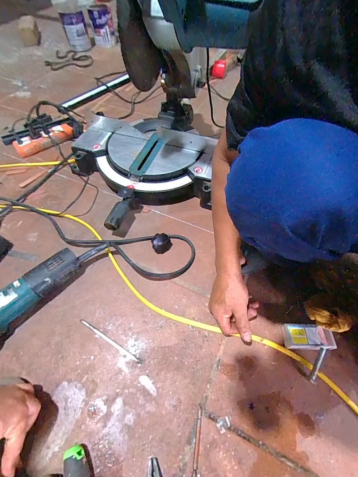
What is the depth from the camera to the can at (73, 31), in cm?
120.3
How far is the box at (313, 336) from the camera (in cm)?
45.0
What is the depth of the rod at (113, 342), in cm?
46.1
